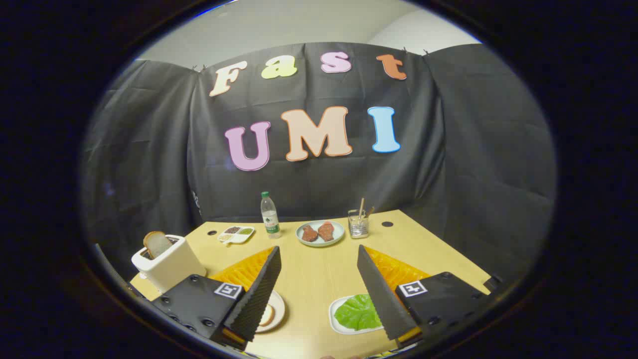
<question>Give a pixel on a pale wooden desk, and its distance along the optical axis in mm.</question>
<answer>319,271, 450 millimeters</answer>
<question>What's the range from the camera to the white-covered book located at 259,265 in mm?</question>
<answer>white-covered book not found</answer>
